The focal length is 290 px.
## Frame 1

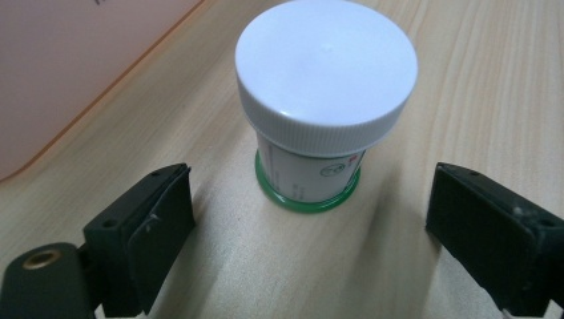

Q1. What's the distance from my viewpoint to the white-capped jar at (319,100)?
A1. 0.058 m.

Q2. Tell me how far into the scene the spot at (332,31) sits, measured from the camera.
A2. 0.068 m.

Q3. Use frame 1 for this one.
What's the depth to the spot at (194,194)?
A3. 0.108 m.

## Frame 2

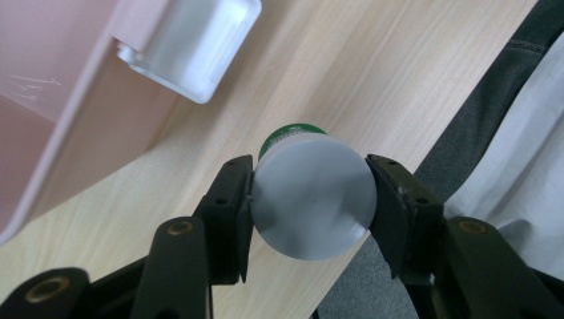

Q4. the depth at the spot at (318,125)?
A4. 0.227 m.

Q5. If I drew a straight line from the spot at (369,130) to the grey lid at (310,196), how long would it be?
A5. 0.159 m.

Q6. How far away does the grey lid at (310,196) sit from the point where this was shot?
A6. 0.090 m.

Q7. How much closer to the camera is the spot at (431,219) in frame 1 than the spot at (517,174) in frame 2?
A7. 0.193 m.

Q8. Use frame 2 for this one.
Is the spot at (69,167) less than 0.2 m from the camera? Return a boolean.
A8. True

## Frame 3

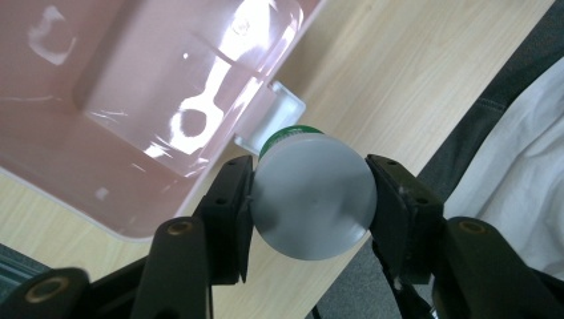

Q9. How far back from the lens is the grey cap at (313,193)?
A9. 0.090 m.

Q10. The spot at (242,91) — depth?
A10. 0.284 m.

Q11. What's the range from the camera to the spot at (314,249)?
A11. 0.093 m.

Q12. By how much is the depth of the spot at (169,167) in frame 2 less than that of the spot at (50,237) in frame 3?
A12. 0.079 m.

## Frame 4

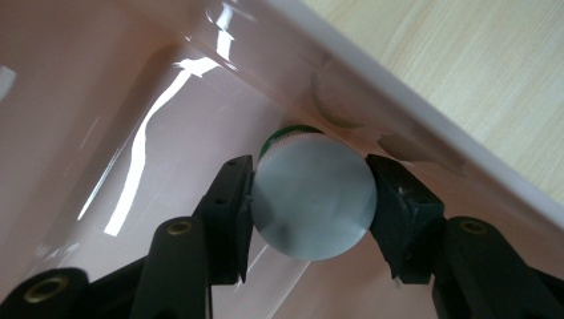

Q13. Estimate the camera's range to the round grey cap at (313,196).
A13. 0.089 m.

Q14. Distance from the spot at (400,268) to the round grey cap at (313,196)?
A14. 0.031 m.

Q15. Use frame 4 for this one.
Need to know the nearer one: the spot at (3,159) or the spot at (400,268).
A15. The spot at (400,268).

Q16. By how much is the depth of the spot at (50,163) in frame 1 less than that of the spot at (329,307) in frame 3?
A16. 1.003 m.

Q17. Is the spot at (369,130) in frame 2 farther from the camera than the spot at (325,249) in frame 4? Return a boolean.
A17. True

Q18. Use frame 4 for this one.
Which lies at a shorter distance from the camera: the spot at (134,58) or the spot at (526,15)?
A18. The spot at (134,58).

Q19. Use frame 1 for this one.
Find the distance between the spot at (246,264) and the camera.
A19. 0.097 m.

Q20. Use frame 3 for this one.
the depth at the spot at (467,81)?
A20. 0.302 m.

